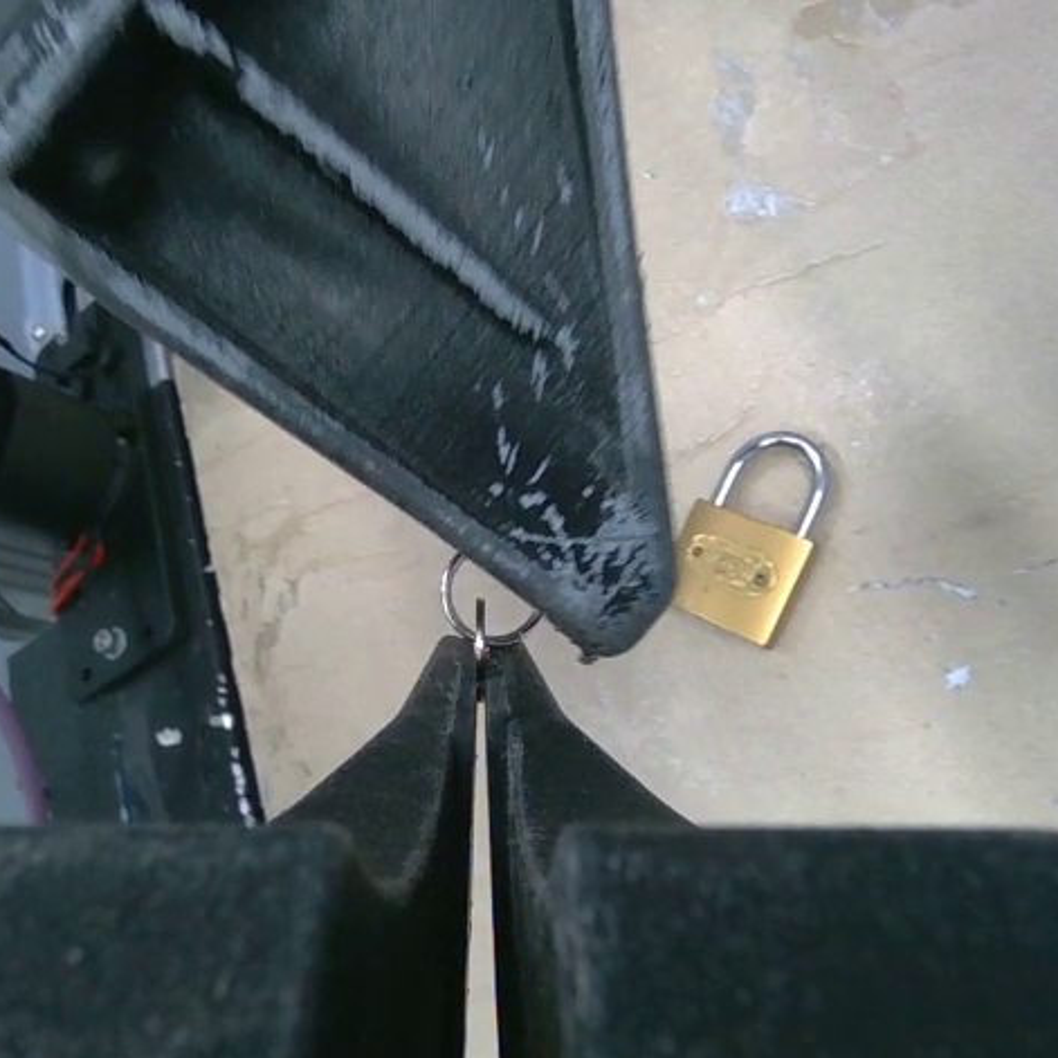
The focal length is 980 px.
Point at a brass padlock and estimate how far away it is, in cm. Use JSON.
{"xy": [742, 555], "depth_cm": 26.4}
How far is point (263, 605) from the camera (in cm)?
38.1
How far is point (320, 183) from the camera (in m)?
0.096
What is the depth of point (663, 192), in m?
0.321
